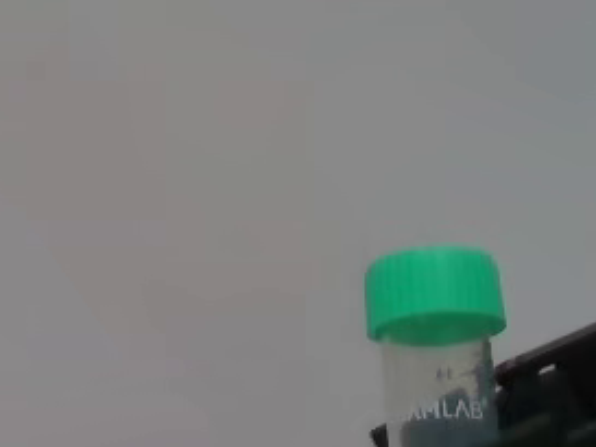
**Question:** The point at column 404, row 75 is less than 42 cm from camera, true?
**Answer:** nope

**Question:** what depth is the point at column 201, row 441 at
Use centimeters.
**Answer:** about 43.9 cm

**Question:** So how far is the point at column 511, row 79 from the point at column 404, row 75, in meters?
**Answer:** about 0.062 m

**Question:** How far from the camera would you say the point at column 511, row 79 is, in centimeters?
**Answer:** about 57.3 cm

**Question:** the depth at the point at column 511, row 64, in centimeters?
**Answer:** about 57.5 cm

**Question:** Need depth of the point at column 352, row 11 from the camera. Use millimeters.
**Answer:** about 521 mm

